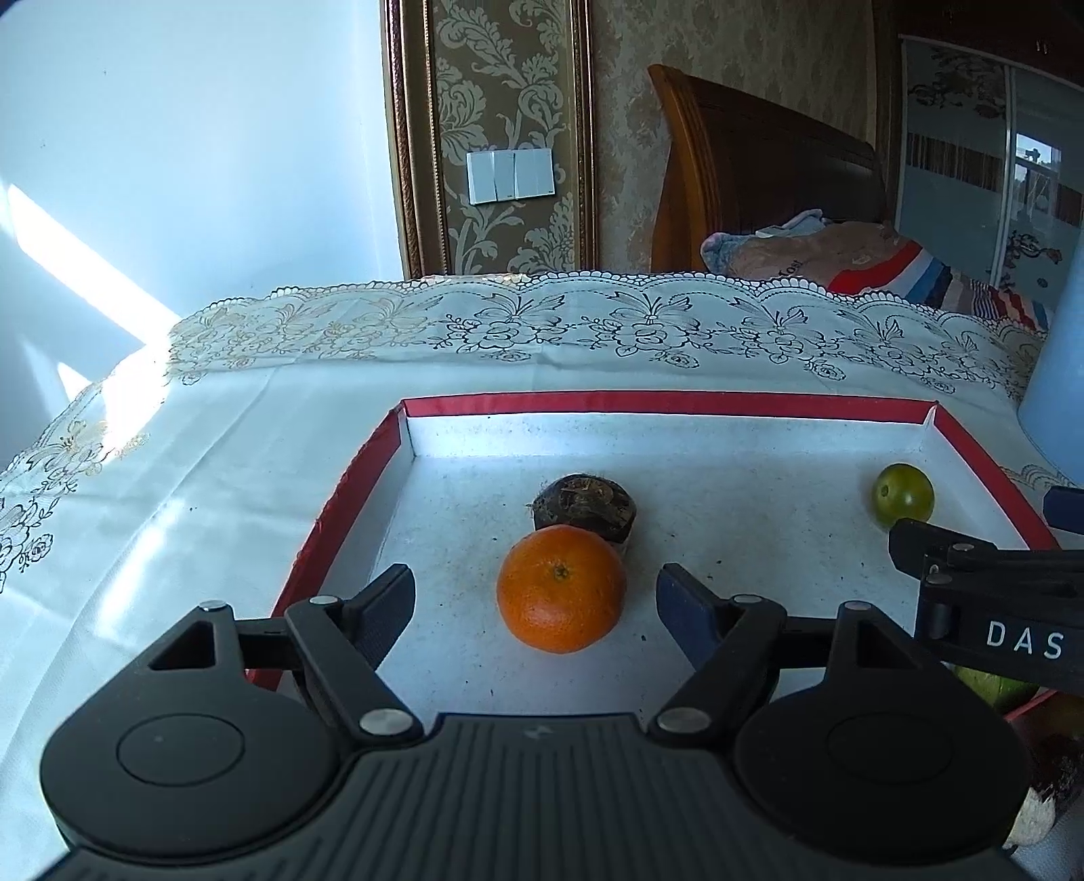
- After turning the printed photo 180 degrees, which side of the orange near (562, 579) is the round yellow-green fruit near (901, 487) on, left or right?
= left
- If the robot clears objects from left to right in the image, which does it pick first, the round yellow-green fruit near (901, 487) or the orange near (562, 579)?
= the orange
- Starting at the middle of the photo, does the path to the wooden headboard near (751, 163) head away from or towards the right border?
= towards
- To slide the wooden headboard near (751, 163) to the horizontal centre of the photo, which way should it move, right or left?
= left
